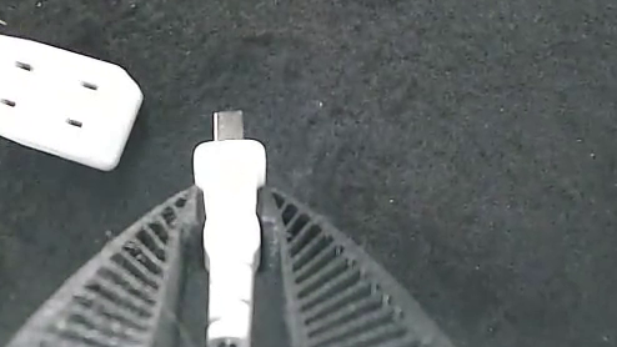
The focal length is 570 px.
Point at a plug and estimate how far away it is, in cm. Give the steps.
Location: (231, 221)
Edges: (202, 234), (261, 234)
Apparent size = 261 − 202 = 59 px
Real size ≈ 1.2 cm
Depth = focal length × real size / apparent size = 570 × 1.2 / 59 = 11.6 cm
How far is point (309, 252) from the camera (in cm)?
10.7
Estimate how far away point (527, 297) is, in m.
0.172
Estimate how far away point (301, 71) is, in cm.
19.2
